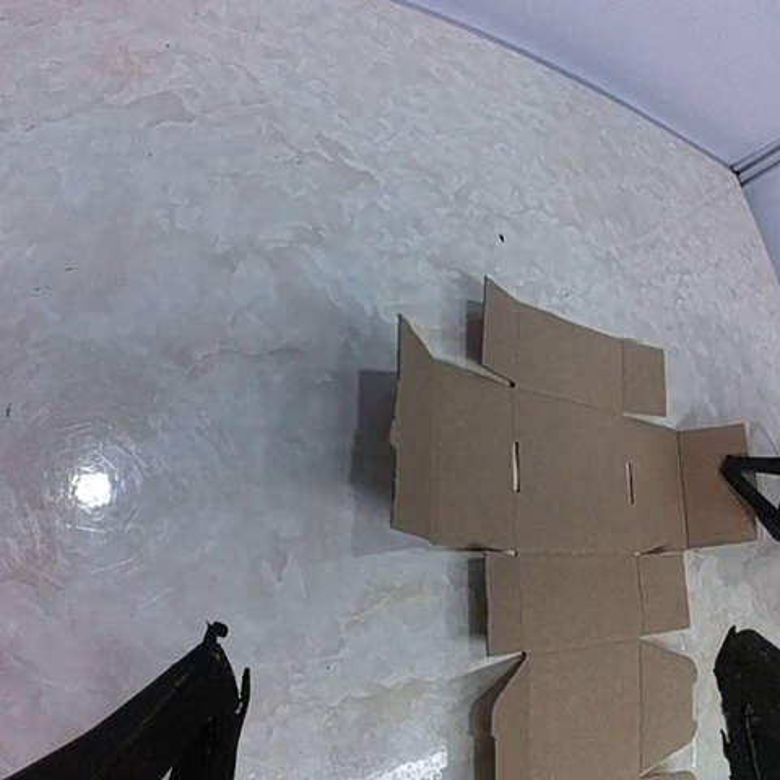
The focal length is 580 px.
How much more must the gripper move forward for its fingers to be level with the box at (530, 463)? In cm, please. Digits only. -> 22.6
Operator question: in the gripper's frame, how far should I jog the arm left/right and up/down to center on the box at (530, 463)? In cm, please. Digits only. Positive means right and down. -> 3.6, 10.3
